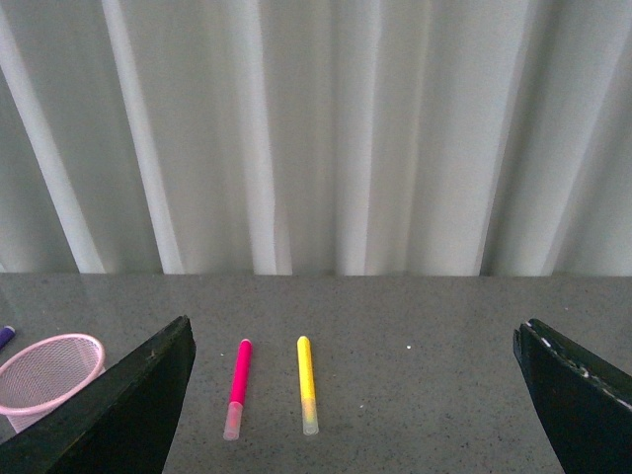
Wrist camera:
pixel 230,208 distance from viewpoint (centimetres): 66
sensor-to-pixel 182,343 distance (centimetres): 9
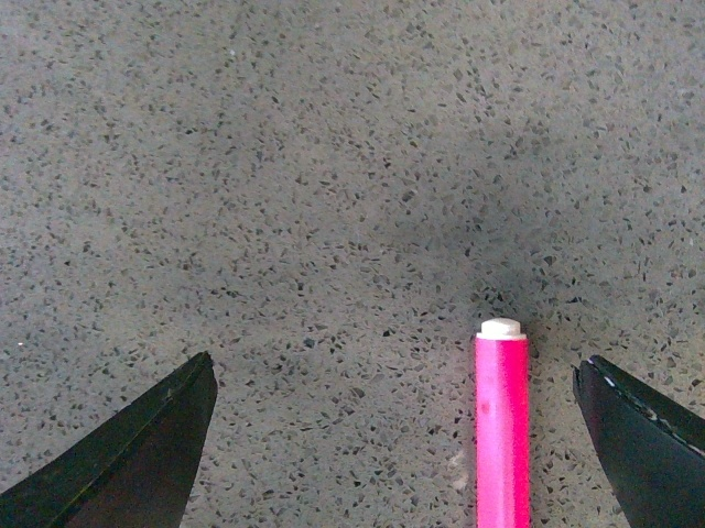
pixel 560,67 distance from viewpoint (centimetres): 15
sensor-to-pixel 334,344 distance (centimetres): 15
